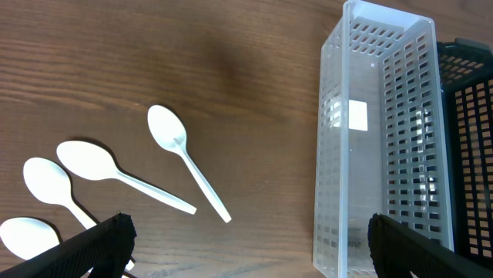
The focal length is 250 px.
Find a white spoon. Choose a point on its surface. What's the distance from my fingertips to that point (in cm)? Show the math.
Where the fingertips would meet: at (246, 228), depth ≈ 9.5 cm
White spoon: at (166, 127), depth ≈ 31.4 cm
Ahead = object depth - fingertip depth = 31.4 - 9.5 = 21.9 cm
Right of the fingertips ≈ -10.2 cm
Down from the fingertips ≈ -4.8 cm
Total distance = √(ahead² + right² + down²) = √(21.9² + (-10.2)² + (-4.8)²) = 24.6 cm
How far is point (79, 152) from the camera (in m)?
0.291
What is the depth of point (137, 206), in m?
0.294
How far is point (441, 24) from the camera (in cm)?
46.0
